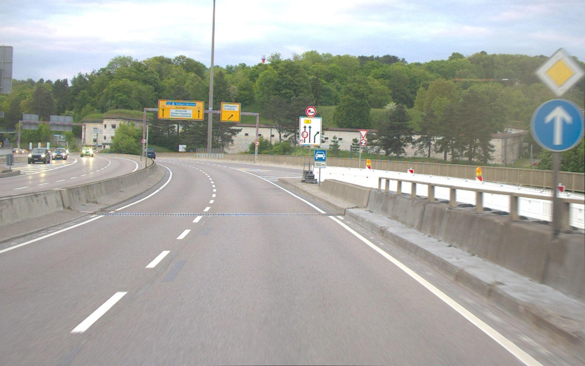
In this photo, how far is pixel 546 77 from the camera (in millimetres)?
11778

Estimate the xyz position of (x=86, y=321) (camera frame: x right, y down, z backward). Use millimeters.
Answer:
(-2022, 1397, -10372)

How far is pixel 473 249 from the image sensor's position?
1647 centimetres

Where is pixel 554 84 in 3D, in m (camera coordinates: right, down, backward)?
(2.97, -1.05, -11.75)

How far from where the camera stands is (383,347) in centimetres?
892

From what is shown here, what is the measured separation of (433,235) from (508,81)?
872cm

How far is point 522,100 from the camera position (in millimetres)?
11971

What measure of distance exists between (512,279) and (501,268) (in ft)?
4.73

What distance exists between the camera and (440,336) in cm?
952

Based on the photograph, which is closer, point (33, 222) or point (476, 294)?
point (476, 294)

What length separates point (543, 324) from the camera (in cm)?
972

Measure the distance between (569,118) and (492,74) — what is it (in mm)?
999

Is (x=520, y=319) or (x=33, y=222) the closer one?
(x=520, y=319)

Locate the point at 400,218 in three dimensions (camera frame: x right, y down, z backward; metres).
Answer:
(2.69, 0.96, -25.57)

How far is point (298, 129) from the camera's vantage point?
5867cm

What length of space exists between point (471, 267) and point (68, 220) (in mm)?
14575

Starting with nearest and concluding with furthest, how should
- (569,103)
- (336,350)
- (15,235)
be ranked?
(336,350)
(569,103)
(15,235)

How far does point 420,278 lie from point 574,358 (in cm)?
584

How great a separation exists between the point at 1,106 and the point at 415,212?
158ft

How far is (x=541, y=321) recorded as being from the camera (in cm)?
979

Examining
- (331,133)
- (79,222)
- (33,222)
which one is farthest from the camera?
(331,133)

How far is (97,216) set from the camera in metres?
29.1

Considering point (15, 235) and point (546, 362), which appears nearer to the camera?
point (546, 362)
